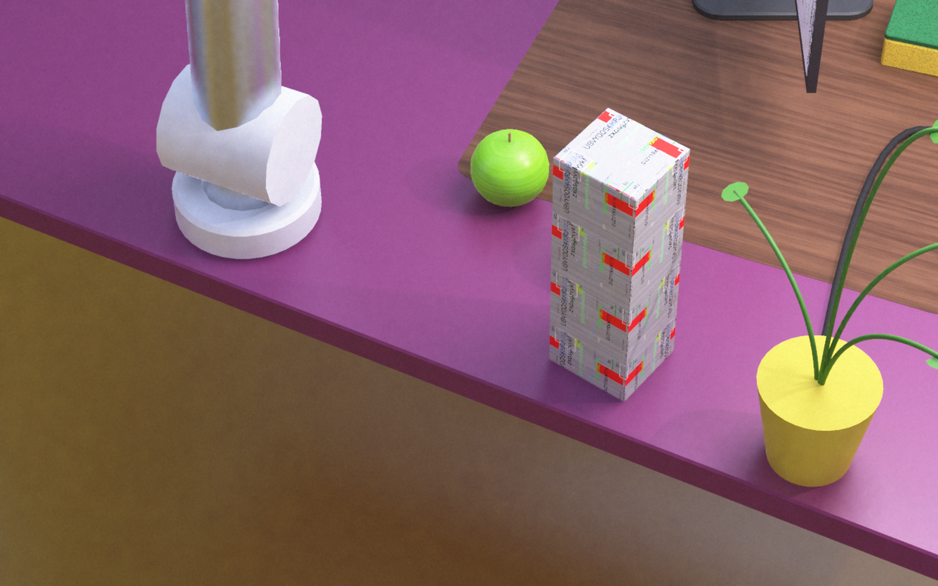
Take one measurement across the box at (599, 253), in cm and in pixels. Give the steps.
Actual span ~ 10.1 cm
Endpoints: (551, 249), (680, 260)
Apparent span = sqrt((680 - 551)**2 + (260 - 249)**2) = 129 px
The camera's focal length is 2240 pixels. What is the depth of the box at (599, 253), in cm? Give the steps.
Distance = focal length * actual span / apparent span = 2240 * 10.1 / 129 = 175.4 cm
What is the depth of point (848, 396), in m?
1.667
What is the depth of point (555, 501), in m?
2.520
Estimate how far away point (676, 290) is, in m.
1.756
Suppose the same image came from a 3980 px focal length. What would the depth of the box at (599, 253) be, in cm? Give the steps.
Distance = focal length * actual span / apparent span = 3980 * 10.1 / 129 = 311.6 cm
